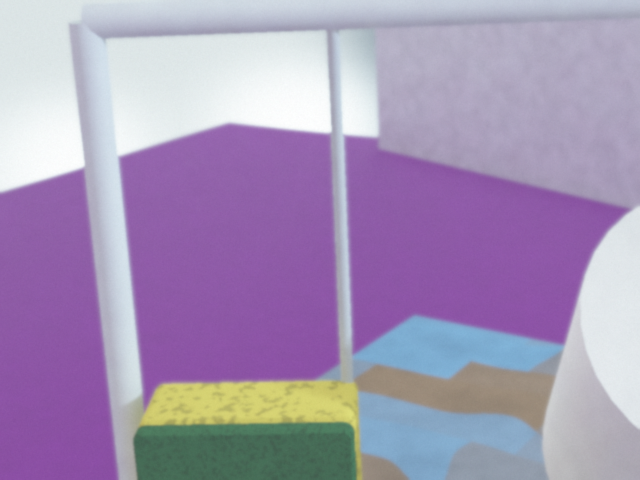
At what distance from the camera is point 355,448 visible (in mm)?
322

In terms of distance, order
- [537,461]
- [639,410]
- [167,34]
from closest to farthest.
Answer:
[639,410] < [167,34] < [537,461]

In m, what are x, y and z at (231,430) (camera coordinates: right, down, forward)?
(-0.025, 0.054, 0.319)

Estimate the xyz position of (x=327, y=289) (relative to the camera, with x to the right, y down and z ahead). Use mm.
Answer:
(25, 166, 3740)

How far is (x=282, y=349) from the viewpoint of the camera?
3.274 m

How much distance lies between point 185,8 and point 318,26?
0.122ft

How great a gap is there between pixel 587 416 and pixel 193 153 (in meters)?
5.504

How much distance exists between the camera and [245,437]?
0.319 metres

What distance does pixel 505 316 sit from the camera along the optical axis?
344.1 cm

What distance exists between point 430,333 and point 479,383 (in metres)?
0.111

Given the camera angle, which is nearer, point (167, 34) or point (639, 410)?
point (639, 410)

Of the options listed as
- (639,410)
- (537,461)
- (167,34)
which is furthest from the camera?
(537,461)

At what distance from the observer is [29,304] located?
12.241 feet

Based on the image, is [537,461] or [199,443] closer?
[199,443]

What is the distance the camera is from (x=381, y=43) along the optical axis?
5.473m

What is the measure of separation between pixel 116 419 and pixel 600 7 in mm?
190

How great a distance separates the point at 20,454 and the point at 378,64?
3286 mm

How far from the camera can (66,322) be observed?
355.9 cm

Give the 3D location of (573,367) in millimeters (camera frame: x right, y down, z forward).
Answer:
(73, 37, 321)

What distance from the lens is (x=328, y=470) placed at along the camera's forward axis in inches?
12.60

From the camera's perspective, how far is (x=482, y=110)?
501.8 cm

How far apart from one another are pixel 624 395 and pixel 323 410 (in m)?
0.087
